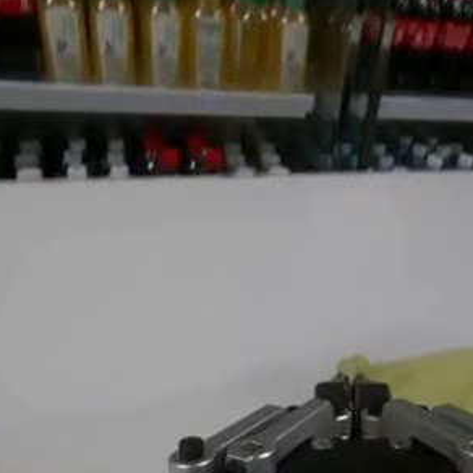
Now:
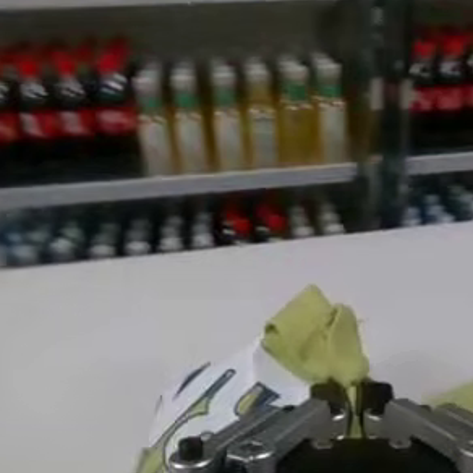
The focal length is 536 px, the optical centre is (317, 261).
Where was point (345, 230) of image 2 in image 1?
[293, 174]
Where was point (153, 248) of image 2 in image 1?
[49, 176]
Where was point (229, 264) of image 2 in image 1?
[233, 201]
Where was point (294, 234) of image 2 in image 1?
[233, 173]
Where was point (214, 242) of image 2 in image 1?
[132, 175]
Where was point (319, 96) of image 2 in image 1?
[280, 6]
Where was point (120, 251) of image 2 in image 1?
[3, 179]
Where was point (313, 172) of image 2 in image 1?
[265, 101]
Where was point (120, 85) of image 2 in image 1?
out of view
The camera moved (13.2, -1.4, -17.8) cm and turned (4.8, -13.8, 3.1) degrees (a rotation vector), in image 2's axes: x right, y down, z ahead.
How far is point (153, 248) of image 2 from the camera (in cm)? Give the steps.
In image 1: (49, 176)
Lens distortion: small
With the camera's turn undone = (49, 176) rotated by (-4.8, 13.8, -3.1) degrees = (194, 237)
Parallax in x = 194 - 153 = 41 px
Pixels from centre = 194 - 317 = -123 px
Depth = (focal length * move right - pixels from centre * move ahead) / parallax = (536 * 13.2 - (-123) * (-17.8)) / 41 = (7075.2 - 2189.4) / 41 = 4885.8 / 41 = 119.2 cm
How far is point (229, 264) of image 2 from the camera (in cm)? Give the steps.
In image 1: (233, 201)
Lens distortion: small
With the camera's turn undone = (233, 201) rotated by (-4.8, 13.8, -3.1) degrees = (361, 248)
Parallax in x = 361 - 229 = 132 px
Pixels from centre = 361 - 317 = 44 px
Depth = (focal length * move right - pixels from centre * move ahead) / parallax = (536 * 13.2 - 44 * (-17.8)) / 132 = (7075.2 - (-783.2)) / 132 = 7858.4 / 132 = 59.5 cm
